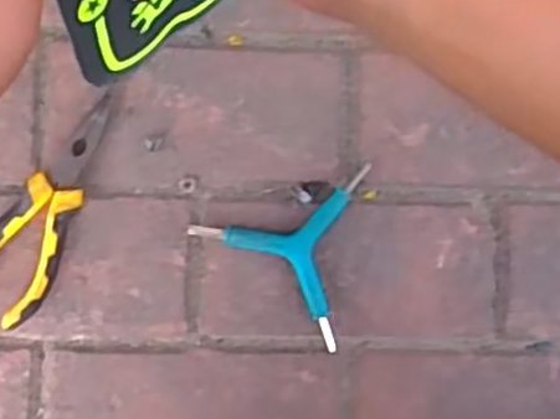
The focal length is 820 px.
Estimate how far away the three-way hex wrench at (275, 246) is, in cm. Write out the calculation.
Opposite edges: (336, 187), (335, 352)
True size parallel to the image plane ≈ 10.5 cm
Size in the image = √((336 - 335)² + (352 - 187)²) = 165 px
Depth = focal length × true size / size in the image = 820 × 10.5 / 165 = 52.2 cm
